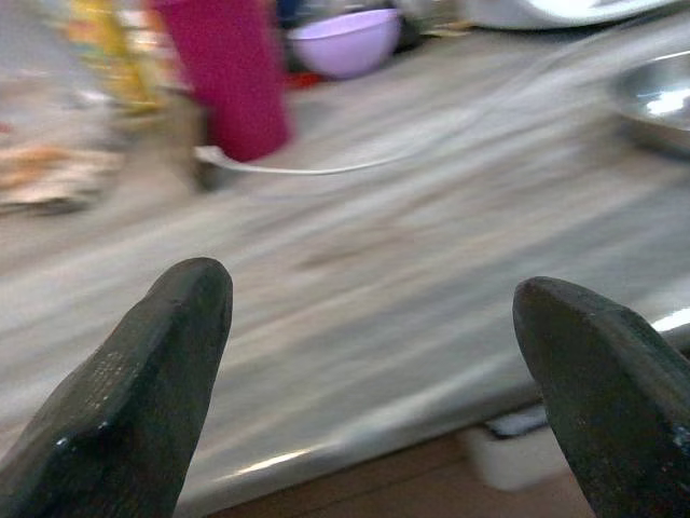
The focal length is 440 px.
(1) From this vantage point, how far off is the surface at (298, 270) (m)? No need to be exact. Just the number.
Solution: 0.26
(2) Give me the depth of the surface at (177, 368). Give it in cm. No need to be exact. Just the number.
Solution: 7
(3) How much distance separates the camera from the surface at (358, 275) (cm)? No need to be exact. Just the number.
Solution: 25
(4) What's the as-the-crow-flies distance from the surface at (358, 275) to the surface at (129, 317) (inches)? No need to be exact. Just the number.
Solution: 7
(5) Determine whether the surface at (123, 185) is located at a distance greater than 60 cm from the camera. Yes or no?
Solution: no
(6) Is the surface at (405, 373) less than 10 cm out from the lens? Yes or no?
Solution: no
